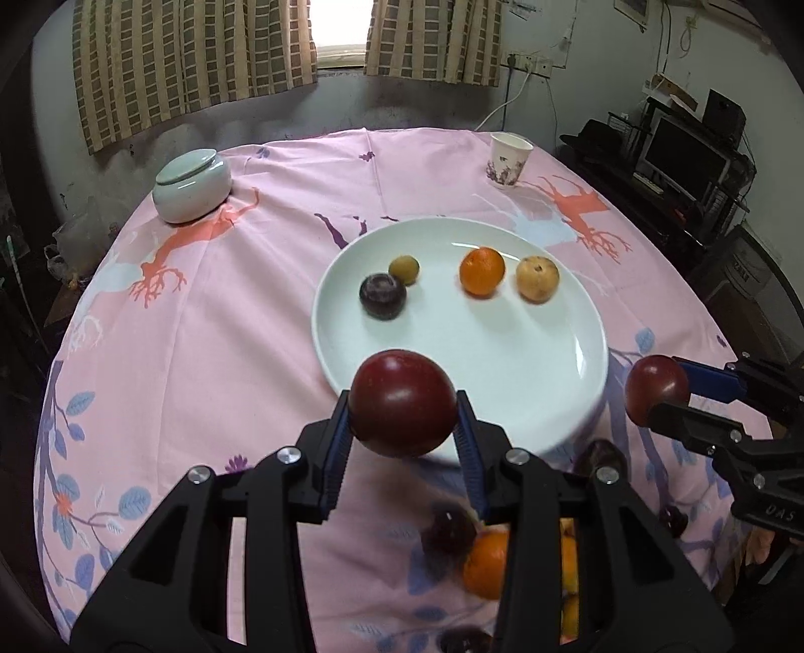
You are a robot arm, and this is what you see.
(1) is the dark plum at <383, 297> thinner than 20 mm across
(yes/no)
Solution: no
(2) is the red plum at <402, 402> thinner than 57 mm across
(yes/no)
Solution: yes
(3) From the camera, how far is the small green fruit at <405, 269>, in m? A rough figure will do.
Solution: 0.28 m
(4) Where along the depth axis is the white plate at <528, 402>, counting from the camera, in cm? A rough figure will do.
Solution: 22 cm
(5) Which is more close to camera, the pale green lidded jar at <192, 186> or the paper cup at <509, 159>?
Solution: the pale green lidded jar
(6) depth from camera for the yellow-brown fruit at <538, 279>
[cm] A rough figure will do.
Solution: 27 cm
